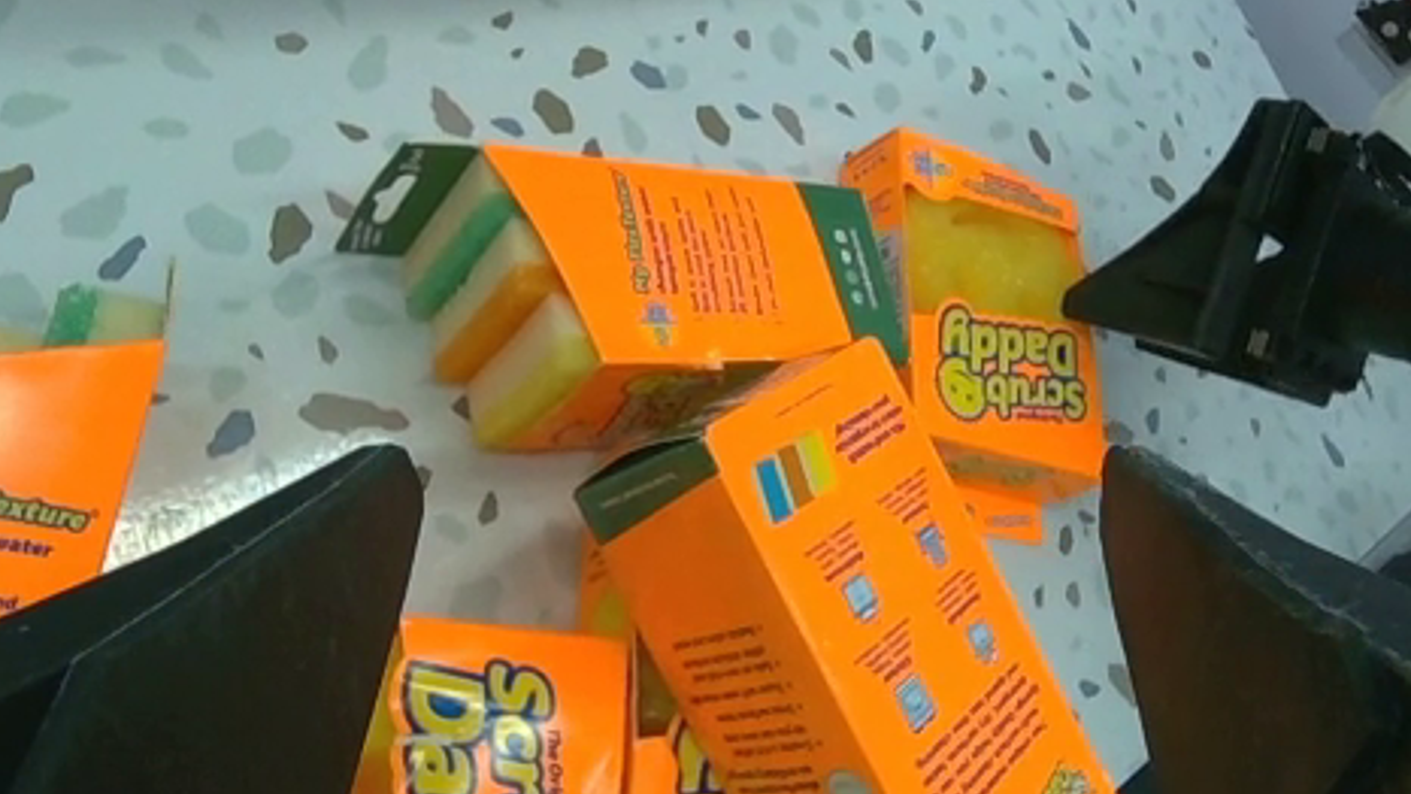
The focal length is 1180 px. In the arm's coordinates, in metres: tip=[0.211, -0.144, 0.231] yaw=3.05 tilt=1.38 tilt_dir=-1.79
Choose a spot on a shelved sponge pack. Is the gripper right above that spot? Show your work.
Shelved sponge pack: at (594, 292)
Where the gripper would land: (301, 701)
Error right in the image: about 0.040 m
Error up in the image: about 0.102 m
Image right, in the arm's axes = (cos(yaw), sin(yaw)) = (cos(3.05), sin(3.05)) = (-0.996, 0.091)
Image up, in the arm's axes = (-sin(yaw), cos(yaw)) = (-0.091, -0.996)
Move = error right * image right + error up * image up = 0.040 * (-0.996, 0.091) + 0.102 * (-0.091, -0.996) = (-0.049, -0.098) m
Goal = tip + move = (0.211, -0.144) + (-0.049, -0.098) = (0.162, -0.242) m
Distance to move = sqrt((-0.049)^2 + (-0.098)^2) = 0.110 m
Lined up (within 0.02 m)? 0.110 >= 0.02, so no
